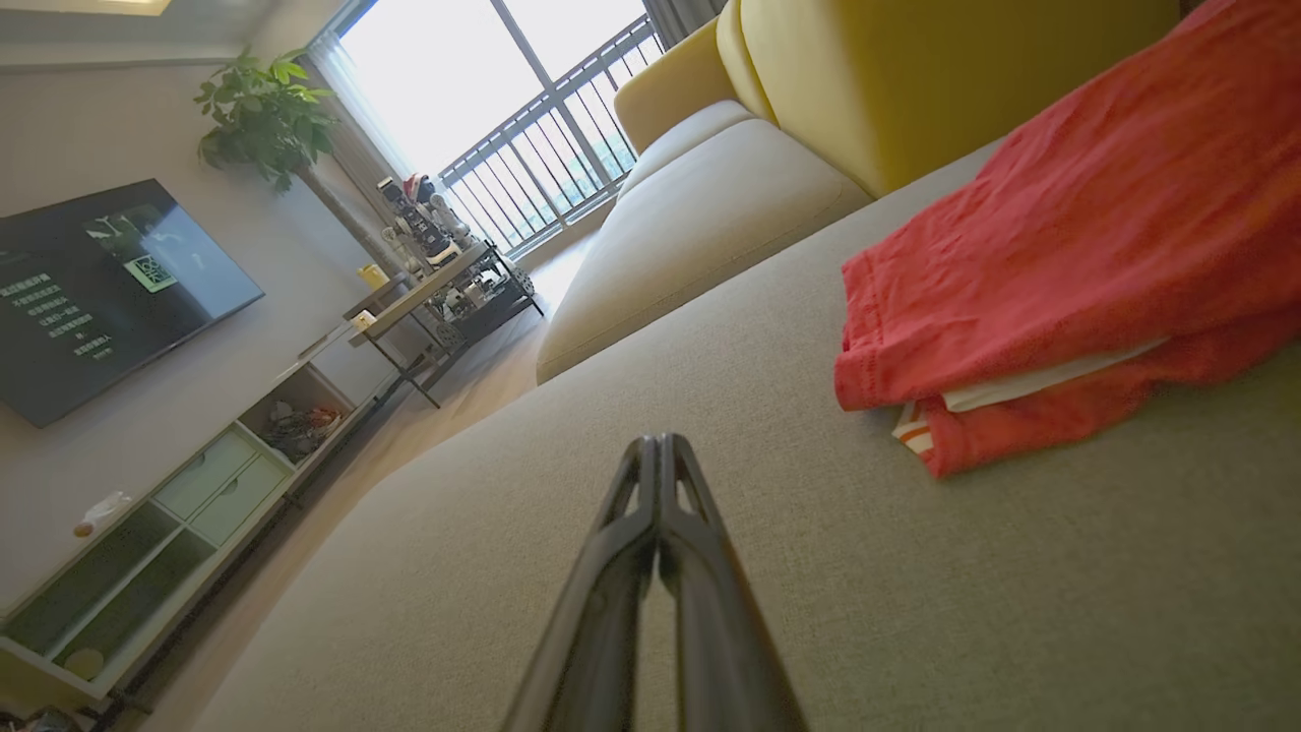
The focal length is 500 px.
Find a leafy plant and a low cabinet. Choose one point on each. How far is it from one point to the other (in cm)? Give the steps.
Leafy plant: pixel (259, 113), depth ≈ 279.1 cm
Low cabinet: pixel (174, 508), depth ≈ 177.3 cm
Difference in the image plane ≈ 213.2 cm
Depth difference = 279.1 - 177.3 = 101.8 cm
Straight-line distance = sqrt(difference in the image plane^2 + depth difference^2) = sqrt(213.2^2 + 101.8^2) = 236.3 cm
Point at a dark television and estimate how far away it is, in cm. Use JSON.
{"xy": [103, 296], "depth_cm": 205.2}
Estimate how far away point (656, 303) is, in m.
0.716
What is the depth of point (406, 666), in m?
0.309
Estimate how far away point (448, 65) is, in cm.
356.9
